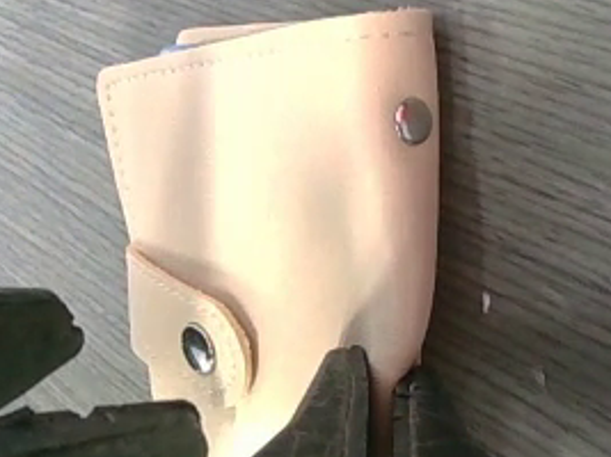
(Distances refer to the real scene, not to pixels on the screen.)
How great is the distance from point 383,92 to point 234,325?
52mm

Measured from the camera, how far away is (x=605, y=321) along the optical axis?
4.98 inches

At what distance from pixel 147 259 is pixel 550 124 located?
0.284 feet

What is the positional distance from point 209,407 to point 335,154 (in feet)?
0.197

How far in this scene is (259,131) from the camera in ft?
0.490

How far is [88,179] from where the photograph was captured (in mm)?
233

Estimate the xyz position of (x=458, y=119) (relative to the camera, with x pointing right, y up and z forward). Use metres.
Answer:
(0.024, 0.017, 0.141)

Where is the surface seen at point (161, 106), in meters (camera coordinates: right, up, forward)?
(-0.026, 0.022, 0.168)

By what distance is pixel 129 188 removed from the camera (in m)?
0.180

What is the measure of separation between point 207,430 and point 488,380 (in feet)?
0.192

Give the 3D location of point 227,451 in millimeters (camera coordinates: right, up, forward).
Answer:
(-15, -43, 171)

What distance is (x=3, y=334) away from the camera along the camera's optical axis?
17.5cm

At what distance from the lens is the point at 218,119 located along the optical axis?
0.156m

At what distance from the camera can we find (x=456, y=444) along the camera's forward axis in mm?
102

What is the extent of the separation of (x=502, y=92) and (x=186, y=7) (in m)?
0.081

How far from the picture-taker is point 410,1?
14.4 centimetres

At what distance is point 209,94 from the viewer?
0.157m
